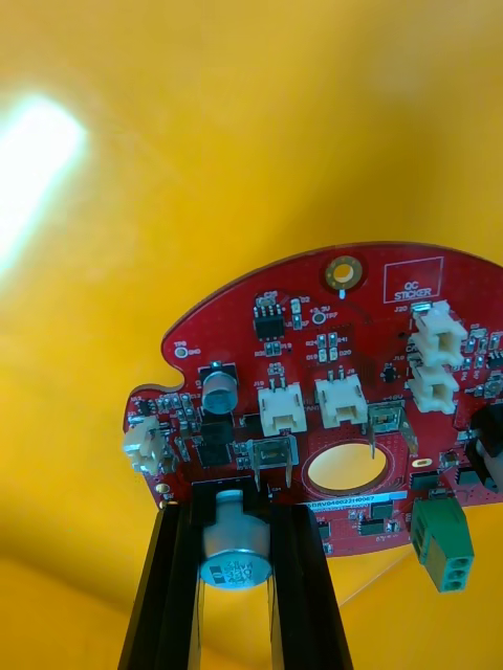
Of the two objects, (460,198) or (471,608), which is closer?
(460,198)

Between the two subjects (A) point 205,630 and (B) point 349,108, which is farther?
(A) point 205,630

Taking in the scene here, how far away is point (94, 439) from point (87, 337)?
0.125 feet

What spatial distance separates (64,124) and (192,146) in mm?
32

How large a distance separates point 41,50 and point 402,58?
0.087 m

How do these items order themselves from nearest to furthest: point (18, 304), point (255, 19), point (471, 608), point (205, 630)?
1. point (255, 19)
2. point (18, 304)
3. point (471, 608)
4. point (205, 630)

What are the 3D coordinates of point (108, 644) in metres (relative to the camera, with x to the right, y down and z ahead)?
(-0.053, 0.128, 0.163)

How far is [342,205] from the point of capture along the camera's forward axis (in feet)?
0.378

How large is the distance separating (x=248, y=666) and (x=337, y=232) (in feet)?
0.681

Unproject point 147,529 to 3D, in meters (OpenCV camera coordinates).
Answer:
(-0.036, 0.079, 0.158)

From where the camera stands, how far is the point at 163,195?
4.31 inches

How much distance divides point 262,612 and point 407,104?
0.679 ft

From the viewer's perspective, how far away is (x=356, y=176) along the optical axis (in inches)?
4.42

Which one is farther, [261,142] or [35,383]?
[35,383]

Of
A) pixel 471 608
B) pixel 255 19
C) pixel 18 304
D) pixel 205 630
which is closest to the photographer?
pixel 255 19

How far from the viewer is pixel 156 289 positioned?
0.120 m

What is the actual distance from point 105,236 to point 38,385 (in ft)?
0.175

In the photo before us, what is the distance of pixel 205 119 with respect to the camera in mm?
103

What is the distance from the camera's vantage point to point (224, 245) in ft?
0.382

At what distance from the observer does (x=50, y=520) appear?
0.497ft

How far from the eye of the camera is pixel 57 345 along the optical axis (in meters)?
0.124

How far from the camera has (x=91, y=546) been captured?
0.159m

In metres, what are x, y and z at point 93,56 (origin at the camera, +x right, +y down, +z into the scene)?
(-0.035, -0.063, 0.095)
